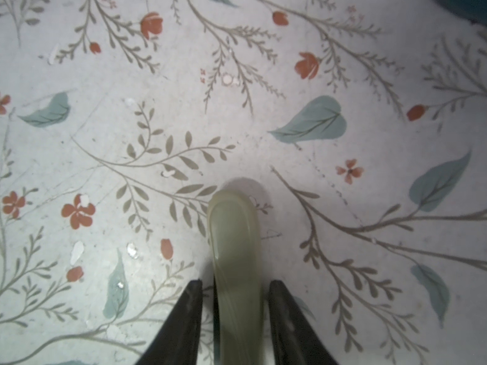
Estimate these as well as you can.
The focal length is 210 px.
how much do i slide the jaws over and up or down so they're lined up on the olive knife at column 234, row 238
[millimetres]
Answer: left by 1 mm, up by 19 mm
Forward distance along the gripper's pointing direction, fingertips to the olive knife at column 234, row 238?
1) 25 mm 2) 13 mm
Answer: 2)
